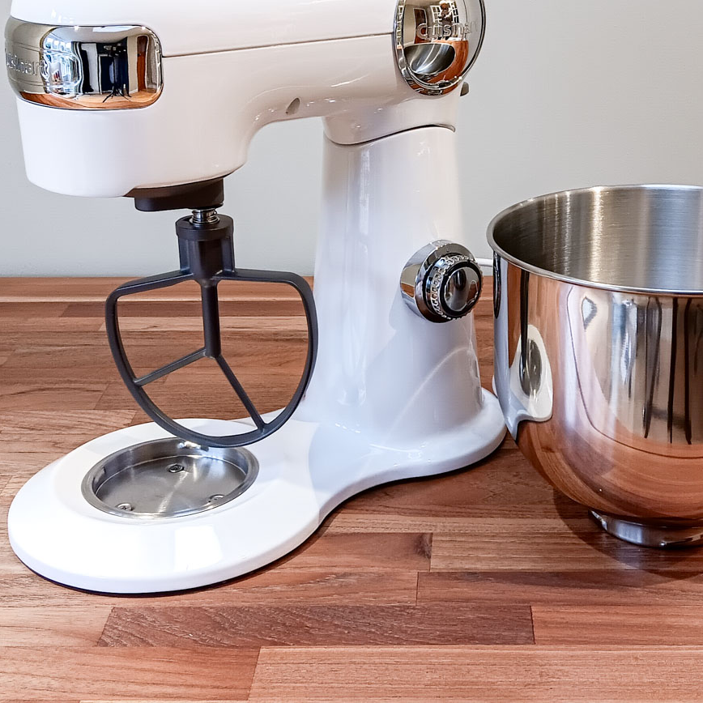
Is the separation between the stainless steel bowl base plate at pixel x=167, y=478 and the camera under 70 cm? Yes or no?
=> No.
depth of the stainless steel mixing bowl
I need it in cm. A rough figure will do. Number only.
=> 73
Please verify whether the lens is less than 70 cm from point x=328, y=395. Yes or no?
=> No.
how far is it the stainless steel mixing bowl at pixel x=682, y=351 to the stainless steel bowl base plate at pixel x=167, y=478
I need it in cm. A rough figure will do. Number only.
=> 33
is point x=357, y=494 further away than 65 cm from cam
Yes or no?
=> Yes.
